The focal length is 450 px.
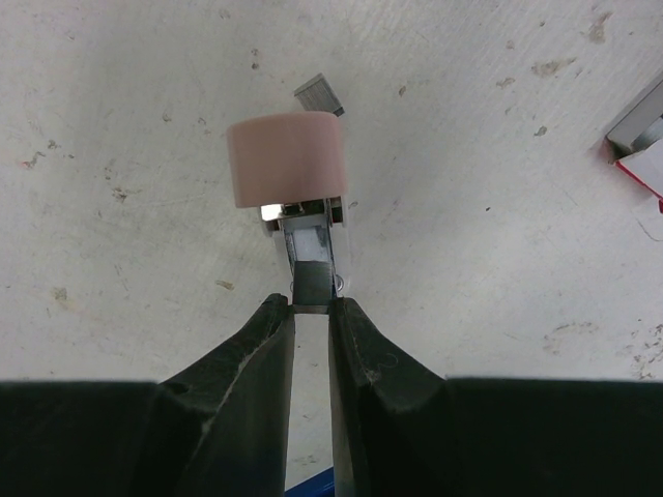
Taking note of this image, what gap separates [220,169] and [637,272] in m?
0.173

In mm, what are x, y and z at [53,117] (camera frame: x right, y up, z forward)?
(-87, 41, 137)

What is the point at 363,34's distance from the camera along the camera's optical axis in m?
0.132

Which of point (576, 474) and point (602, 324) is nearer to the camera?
point (576, 474)

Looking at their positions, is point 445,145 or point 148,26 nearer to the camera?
point 148,26

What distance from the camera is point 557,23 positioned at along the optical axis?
0.439 ft

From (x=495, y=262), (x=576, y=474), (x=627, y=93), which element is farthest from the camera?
(x=495, y=262)

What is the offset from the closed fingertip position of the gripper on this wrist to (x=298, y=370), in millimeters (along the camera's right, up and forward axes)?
(-8, -38, 58)

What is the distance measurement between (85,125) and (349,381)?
0.120 metres

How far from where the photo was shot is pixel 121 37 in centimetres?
12.7

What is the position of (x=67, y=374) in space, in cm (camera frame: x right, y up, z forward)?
(-11.9, -5.7, 19.9)

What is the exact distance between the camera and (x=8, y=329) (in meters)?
0.183

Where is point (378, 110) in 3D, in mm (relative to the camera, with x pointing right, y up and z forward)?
(15, 44, 144)

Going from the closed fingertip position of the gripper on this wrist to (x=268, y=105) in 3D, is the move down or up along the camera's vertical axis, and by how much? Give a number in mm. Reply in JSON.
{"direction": "up", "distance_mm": 63}

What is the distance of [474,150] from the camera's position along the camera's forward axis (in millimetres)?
154

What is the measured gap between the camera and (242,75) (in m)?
0.135

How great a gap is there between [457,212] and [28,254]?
0.526 feet

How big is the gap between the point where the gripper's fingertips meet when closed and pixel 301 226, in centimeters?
2.6

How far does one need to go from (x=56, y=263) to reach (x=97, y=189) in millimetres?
38

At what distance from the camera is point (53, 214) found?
0.156 meters

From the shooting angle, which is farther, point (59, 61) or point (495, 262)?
point (495, 262)

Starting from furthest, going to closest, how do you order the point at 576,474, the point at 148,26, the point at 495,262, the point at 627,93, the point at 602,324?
the point at 602,324 > the point at 495,262 > the point at 627,93 > the point at 148,26 > the point at 576,474

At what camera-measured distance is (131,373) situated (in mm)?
201

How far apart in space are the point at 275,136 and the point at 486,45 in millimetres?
88

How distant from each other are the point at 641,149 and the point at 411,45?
8.1 centimetres

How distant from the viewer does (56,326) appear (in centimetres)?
18.3

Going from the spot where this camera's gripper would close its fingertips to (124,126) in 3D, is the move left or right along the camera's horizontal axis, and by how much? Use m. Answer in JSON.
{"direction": "left", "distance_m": 0.059}
